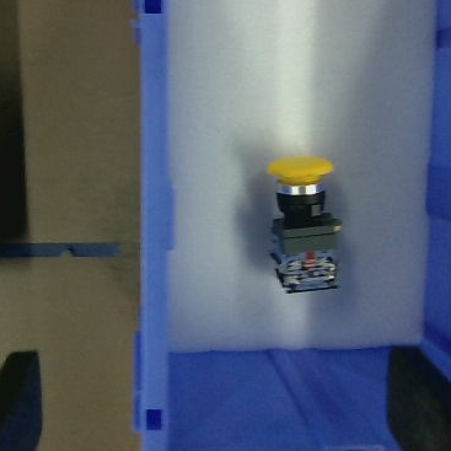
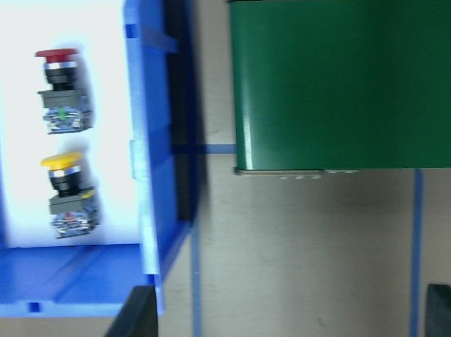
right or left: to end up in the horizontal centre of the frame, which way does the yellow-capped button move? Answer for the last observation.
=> right
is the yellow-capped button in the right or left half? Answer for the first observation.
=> right
